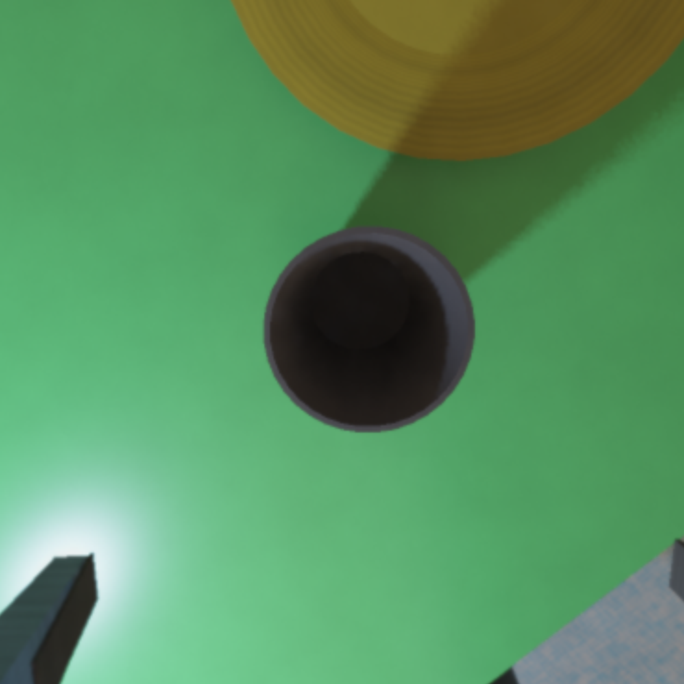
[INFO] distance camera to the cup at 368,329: 386 millimetres
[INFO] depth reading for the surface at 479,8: 353 millimetres
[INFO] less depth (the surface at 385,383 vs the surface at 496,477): the surface at 385,383
